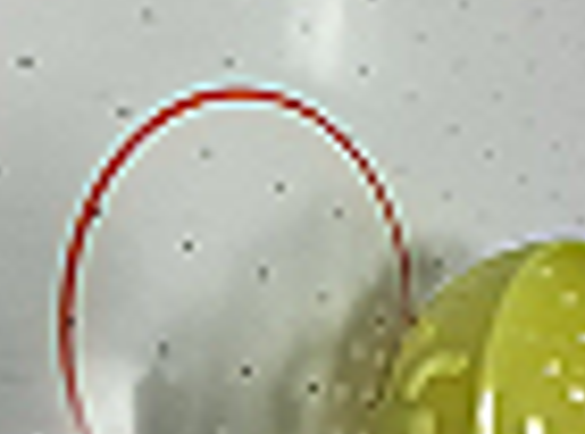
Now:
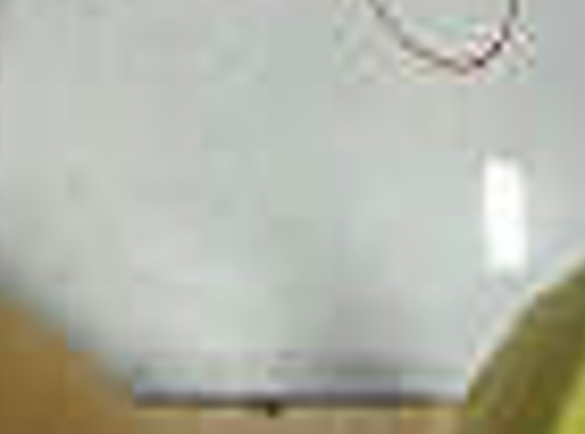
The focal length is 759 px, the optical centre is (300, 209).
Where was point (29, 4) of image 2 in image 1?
out of view
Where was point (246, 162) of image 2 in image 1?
out of view
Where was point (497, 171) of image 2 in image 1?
out of view
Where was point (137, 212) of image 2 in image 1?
out of view
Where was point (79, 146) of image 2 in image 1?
out of view
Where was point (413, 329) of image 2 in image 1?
out of view
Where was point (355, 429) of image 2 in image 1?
out of view
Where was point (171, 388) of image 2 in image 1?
out of view
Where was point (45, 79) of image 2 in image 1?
out of view
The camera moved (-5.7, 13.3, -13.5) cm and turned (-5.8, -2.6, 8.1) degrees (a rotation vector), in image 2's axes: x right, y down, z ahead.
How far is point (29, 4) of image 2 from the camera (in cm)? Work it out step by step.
In image 1: out of view, so can't triangulate
Depth by eye ≈ 21.3 cm
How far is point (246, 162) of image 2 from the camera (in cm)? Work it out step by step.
In image 1: out of view, so can't triangulate
Depth by eye ≈ 25.6 cm
